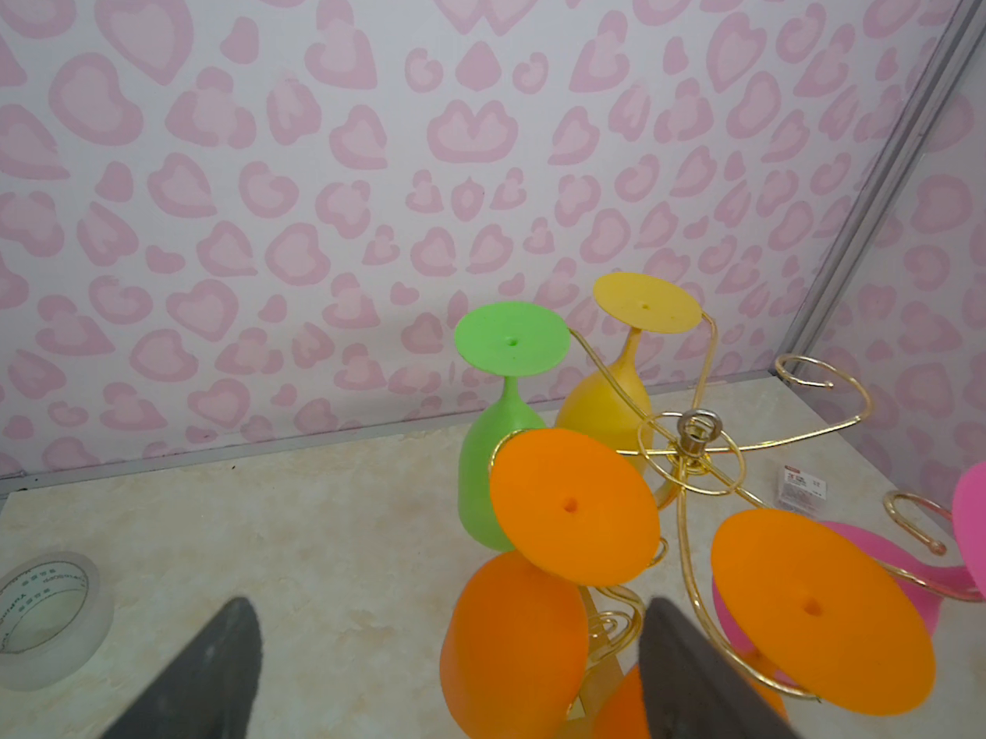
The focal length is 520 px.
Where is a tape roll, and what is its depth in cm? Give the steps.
Pixel: (44, 599)
Opposite edges: (7, 573), (76, 669)
Size in pixels = √((76 - 7)² + (669 - 573)²) = 118 px
Actual size ≈ 10.8 cm
Depth = focal length × actual size / size in pixels = 520 × 10.8 / 118 = 47.6 cm
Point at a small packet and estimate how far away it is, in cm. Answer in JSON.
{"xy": [803, 489], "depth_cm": 66.3}
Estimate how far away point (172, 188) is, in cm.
52.0
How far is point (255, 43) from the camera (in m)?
0.477
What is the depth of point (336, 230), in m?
0.588
